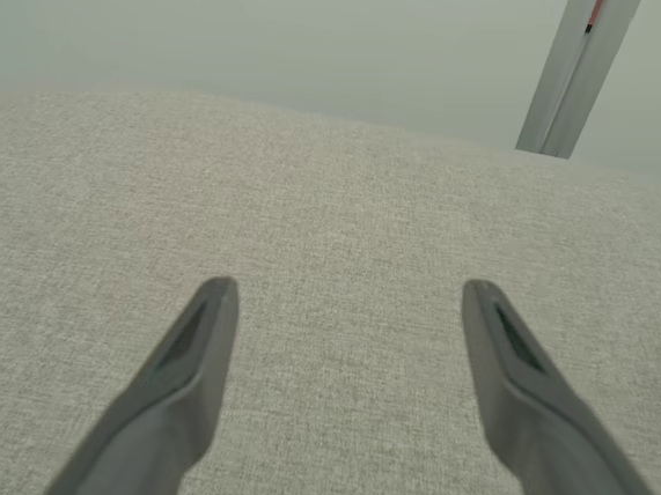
[request] Measure the straight-line distance from pixel 94,128 to pixel 566,10. Answer in cm. Round it.
[reply] Around 54 cm
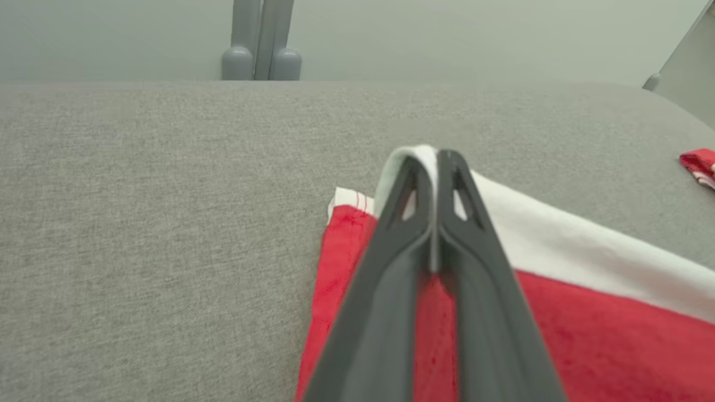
[request] Measure the straight-line distance from pixel 628,191 to pixel 238,321. Answer in cm. Round it.
[reply] Around 30 cm
